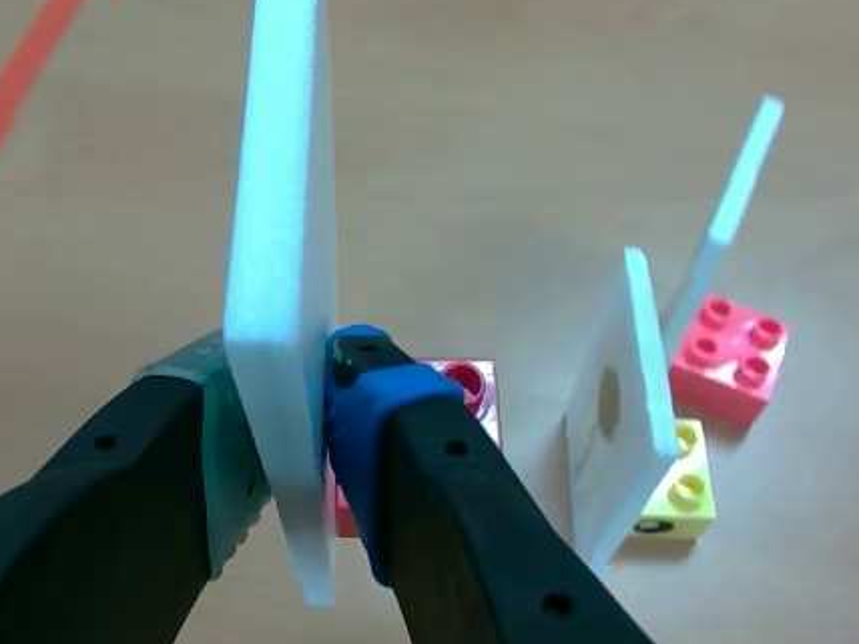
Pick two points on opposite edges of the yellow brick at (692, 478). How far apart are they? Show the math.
Physical size ≈ 3.1 cm
Edges: (669, 537), (706, 444)
Size in pixels = √((706 - 669)² + (537 - 444)²) = 100 px
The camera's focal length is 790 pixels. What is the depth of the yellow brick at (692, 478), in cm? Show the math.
Depth = focal length · physical size / size in pixels = 790 · 3.1 / 100 = 24.5 cm
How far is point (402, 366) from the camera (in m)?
0.11
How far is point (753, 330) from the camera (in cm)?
25.5
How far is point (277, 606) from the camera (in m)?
0.24
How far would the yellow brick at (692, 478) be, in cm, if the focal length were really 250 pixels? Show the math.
Depth = focal length · physical size / size in pixels = 250 · 3.1 / 100 = 7.8 cm
